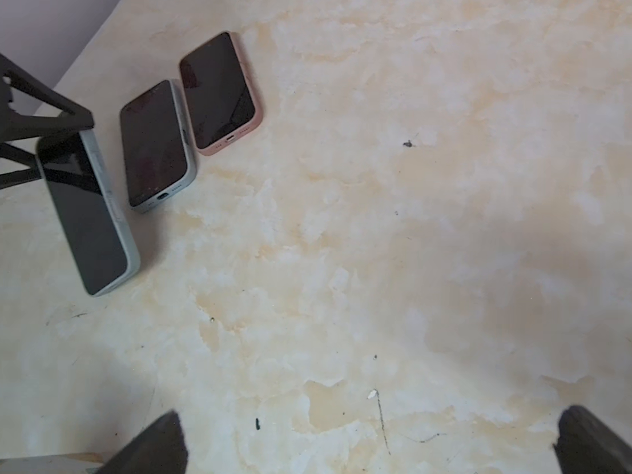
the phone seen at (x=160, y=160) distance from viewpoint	39 centimeters
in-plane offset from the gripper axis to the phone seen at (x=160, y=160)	22 centimeters left, then 4 centimeters down
